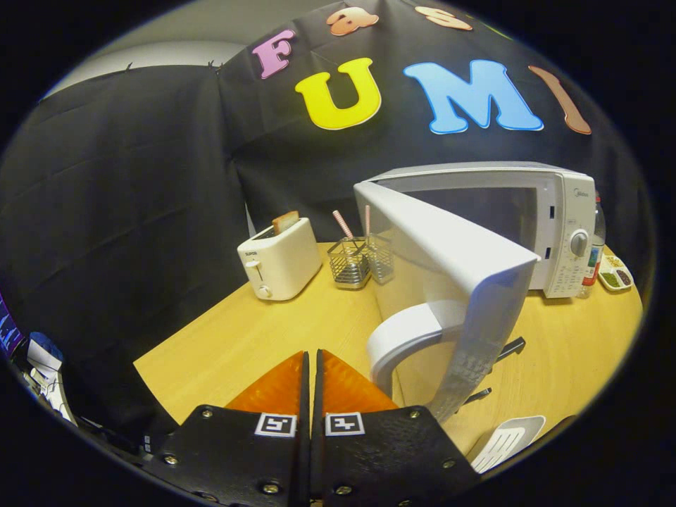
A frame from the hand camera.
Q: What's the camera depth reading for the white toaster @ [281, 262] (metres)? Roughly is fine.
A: 0.48 meters
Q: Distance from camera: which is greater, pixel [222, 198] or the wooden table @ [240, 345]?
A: Pixel [222, 198]
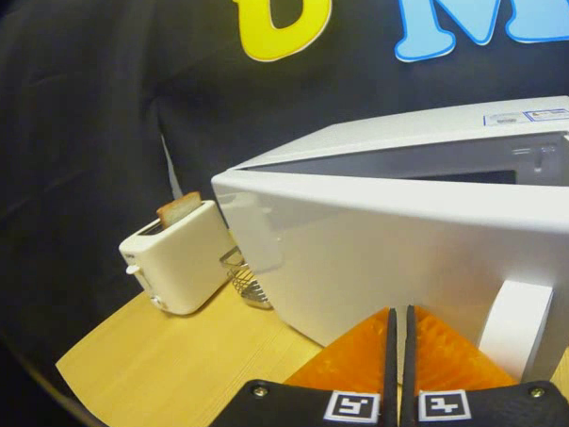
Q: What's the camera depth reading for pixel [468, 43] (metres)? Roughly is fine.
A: 0.36 meters
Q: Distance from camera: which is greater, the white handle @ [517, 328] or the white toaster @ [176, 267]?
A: The white toaster
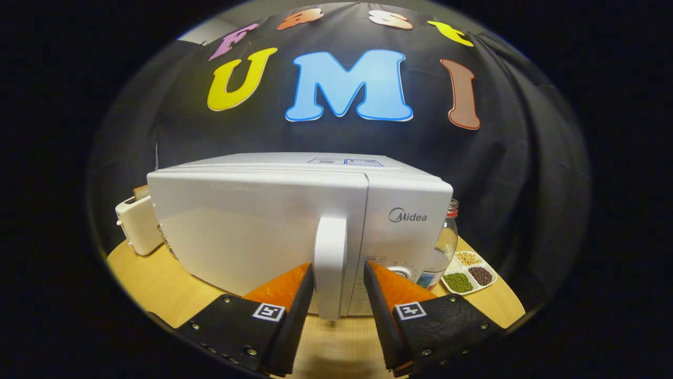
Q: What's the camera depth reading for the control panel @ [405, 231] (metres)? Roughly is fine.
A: 0.12 meters
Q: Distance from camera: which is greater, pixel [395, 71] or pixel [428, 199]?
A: Pixel [395, 71]
